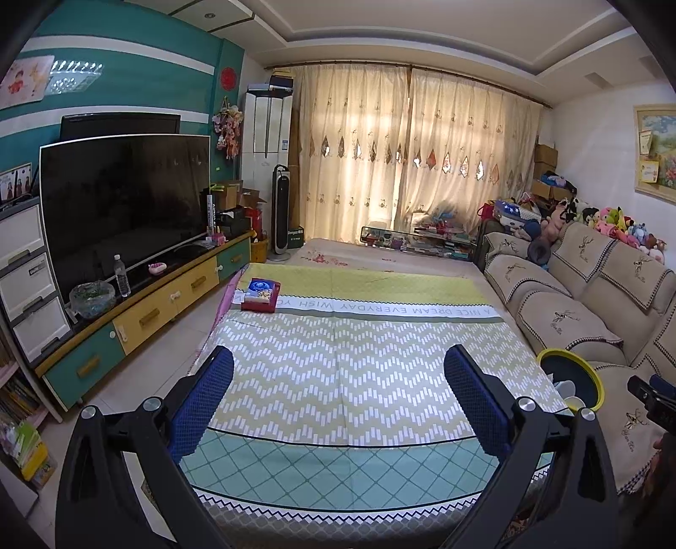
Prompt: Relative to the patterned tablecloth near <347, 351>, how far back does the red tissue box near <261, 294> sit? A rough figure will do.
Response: about 0.1 meters

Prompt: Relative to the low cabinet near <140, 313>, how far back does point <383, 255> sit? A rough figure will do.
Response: about 1.3 meters

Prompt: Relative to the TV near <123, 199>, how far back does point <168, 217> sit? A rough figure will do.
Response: about 0.4 meters

